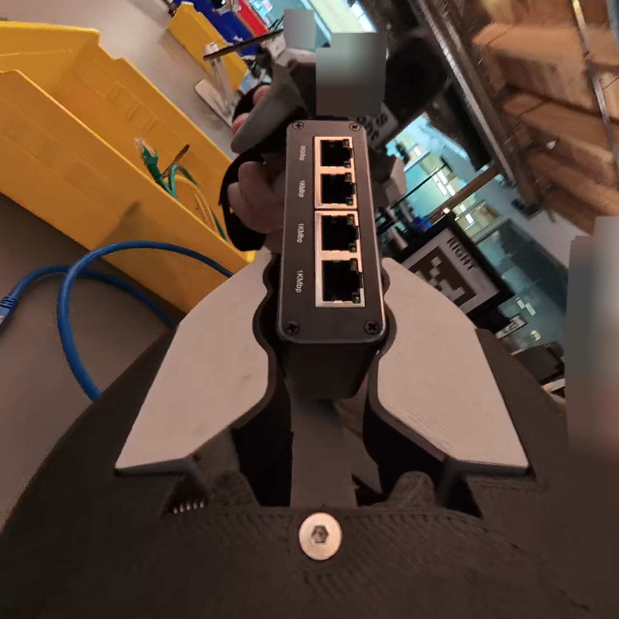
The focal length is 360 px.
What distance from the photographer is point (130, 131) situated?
450 mm

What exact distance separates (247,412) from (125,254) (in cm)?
32.5

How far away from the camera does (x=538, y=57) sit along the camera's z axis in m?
3.765

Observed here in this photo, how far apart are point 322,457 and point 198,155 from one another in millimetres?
415

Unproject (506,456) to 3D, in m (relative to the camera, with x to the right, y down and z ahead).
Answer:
(0.035, 0.026, 0.064)

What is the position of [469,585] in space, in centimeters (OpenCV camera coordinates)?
(2.0, 3.5, 4.7)

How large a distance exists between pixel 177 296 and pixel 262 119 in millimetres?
246

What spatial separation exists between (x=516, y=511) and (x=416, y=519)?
1.7 centimetres

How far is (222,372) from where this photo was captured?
83 mm

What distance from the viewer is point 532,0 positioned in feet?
12.682

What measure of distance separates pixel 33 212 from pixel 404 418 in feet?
1.218

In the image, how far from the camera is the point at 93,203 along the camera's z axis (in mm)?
313

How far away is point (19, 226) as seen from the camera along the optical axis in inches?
12.08

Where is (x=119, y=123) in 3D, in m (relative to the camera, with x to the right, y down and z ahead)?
(-0.230, -0.230, 0.443)

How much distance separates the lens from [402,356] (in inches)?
3.32

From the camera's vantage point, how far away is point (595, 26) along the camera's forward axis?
326.4cm

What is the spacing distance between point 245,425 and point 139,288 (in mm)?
337

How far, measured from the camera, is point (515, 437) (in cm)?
6.6
